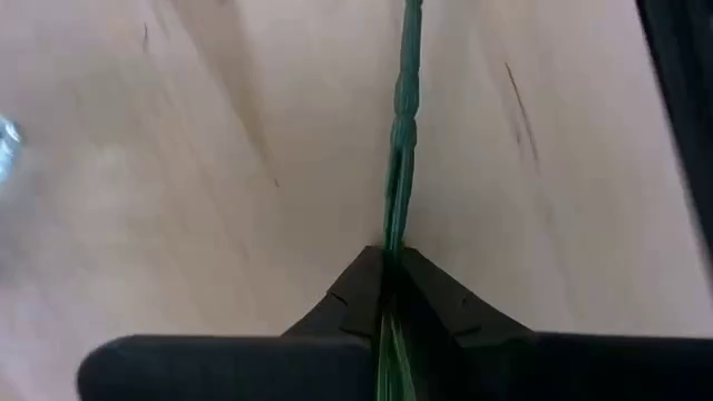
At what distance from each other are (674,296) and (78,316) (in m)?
0.202

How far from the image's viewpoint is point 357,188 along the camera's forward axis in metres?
0.111

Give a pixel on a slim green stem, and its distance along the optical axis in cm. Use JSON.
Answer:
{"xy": [400, 134], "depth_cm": 10.8}

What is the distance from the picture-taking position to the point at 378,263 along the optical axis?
0.091m

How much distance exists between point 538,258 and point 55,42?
157 mm

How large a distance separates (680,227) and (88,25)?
0.654 ft

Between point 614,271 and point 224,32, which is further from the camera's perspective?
point 614,271

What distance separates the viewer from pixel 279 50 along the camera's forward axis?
0.103 metres

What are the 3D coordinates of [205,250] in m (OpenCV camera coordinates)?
(-0.046, 0.014, 0.107)

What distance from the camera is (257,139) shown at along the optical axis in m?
0.105

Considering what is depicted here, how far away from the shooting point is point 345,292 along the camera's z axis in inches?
2.92

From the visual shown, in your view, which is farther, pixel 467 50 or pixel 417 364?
pixel 467 50

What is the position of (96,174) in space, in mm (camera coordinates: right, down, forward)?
(-74, -8, 101)

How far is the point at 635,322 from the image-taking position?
0.132m

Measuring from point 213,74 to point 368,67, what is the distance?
44mm

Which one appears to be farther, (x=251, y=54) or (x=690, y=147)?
(x=690, y=147)

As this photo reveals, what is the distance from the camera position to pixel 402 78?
106 mm

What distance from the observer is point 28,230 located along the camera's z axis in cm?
10.0
